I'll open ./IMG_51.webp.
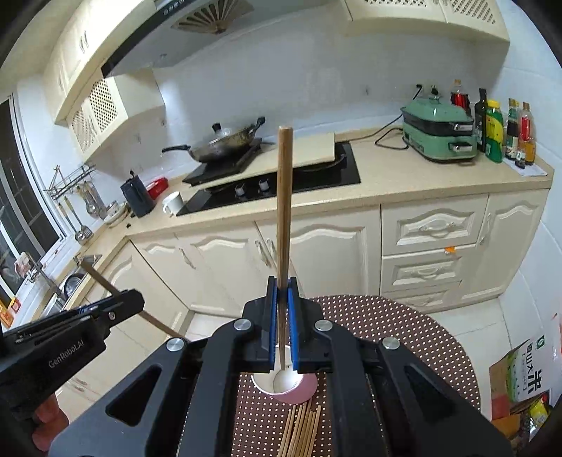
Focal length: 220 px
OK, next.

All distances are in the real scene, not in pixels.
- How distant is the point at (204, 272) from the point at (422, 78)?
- Somewhere around 143.1 centimeters.
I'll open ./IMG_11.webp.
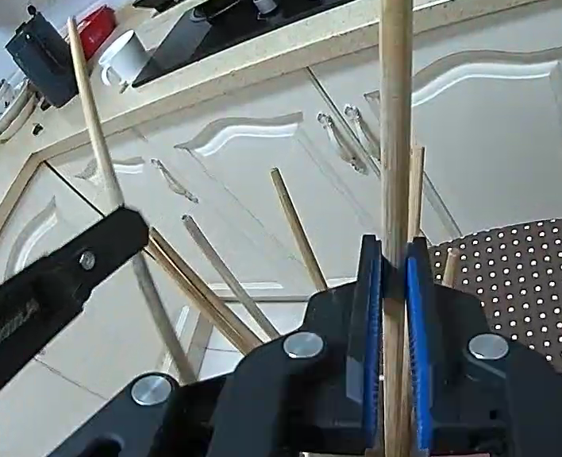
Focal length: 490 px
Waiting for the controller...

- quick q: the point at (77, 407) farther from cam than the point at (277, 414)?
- Yes
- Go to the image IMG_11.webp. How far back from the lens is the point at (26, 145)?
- Roughly 117.0 centimeters.
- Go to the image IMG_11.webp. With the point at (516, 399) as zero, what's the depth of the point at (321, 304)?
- About 3.6 centimeters further away.
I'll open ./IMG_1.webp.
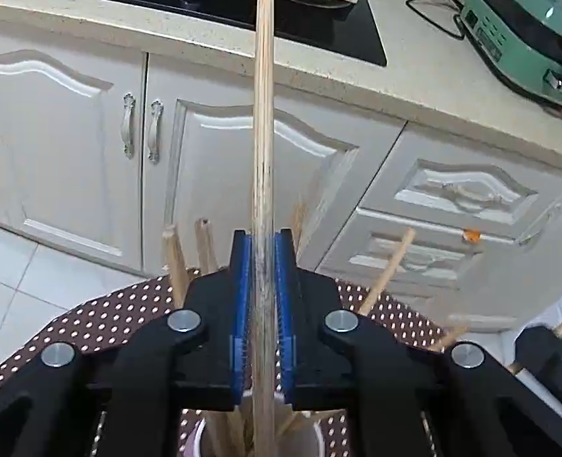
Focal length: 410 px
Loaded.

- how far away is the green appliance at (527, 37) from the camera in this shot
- Around 59.8 centimeters.
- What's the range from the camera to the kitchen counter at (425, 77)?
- Maybe 60.0 centimeters.
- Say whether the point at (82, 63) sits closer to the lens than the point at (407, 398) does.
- No
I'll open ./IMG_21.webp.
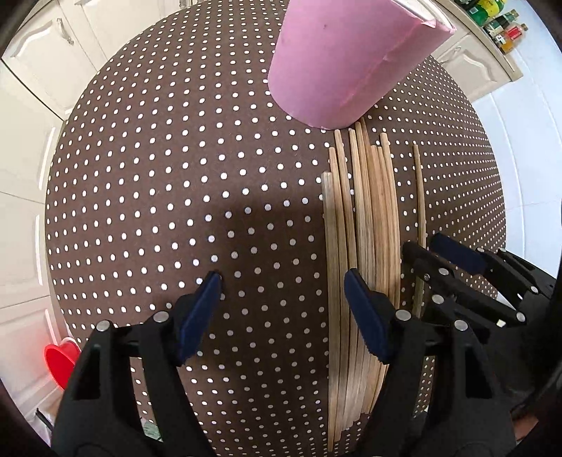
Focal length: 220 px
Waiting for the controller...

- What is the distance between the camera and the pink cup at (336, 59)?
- 7.4 centimeters from the camera.
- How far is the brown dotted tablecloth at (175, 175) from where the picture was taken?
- Roughly 11.0 centimeters from the viewpoint.
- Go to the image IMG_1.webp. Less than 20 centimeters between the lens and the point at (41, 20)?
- No
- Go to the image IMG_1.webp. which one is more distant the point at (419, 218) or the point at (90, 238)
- The point at (90, 238) is the more distant one.
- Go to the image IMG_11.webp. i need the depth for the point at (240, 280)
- I'd estimate 134.8 centimeters.
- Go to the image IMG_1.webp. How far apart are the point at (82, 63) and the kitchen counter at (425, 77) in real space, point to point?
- Looks like 55.1 centimeters.
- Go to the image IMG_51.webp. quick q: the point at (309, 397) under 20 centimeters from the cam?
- No
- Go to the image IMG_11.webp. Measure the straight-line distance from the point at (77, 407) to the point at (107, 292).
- About 31.7 centimeters.
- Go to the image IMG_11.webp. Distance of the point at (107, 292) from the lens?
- 124.1 centimeters or so.
